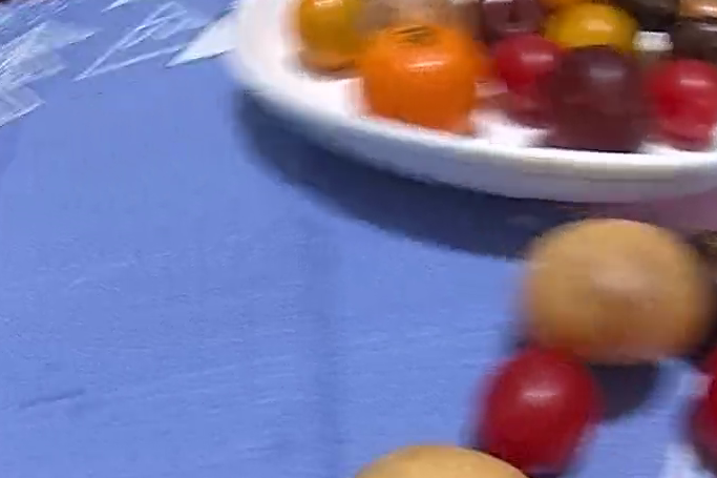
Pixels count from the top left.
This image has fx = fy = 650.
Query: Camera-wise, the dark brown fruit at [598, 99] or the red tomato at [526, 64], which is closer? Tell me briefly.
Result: The nearer one is the dark brown fruit.
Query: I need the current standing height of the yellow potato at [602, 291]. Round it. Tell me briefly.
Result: Its top is 0.04 meters up.
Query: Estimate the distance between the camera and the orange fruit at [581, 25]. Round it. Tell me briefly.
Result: Its depth is about 0.21 meters.
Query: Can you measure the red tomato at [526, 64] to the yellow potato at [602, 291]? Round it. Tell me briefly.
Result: Around 0.12 meters.
